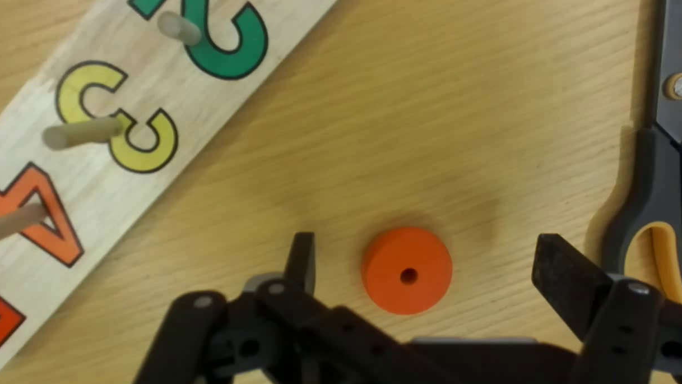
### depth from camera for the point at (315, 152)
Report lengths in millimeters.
160 mm

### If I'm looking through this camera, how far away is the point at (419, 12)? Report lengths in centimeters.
14.9 cm

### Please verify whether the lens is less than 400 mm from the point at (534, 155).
Yes

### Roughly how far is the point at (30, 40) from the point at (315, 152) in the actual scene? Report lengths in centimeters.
10.4 cm

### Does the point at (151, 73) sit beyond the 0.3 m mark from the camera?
No

